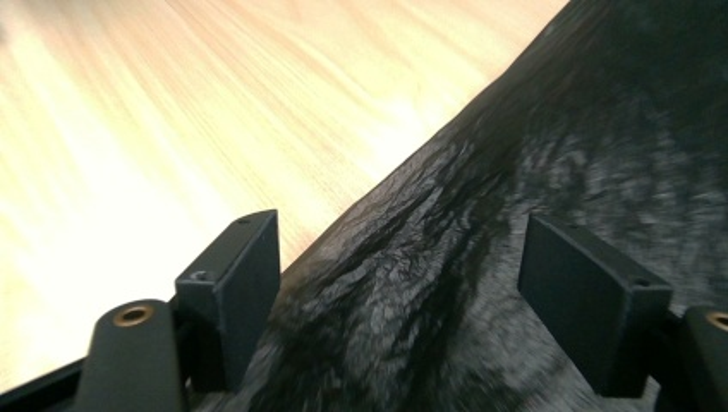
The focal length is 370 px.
Straight-line distance, the surface at [234, 134] to the surface at [114, 170] (mm)? Digits only.
=> 50
How far is the surface at [234, 134] from me, looking through this camera (mm)? Digits only.
=> 162
Can you tell how much farther the camera is from the surface at [208, 81] than from the surface at [114, 170] (mm)? Digits only.
=> 24
I need to know: is the surface at [174, 105] over 200 mm from the camera?
=> no
How far is the surface at [218, 88] from me, looking through this camera (mm)? Digits only.
=> 175
What distance separates the surface at [167, 110] from the camera (mm)? Digits only.
=> 168
Distance, the surface at [174, 105] to the surface at [218, 88] (mm)? Digits only.
=> 21
Now find how far the surface at [208, 81] is from the surface at [167, 110]. In mm, please. Digits only.
=> 24
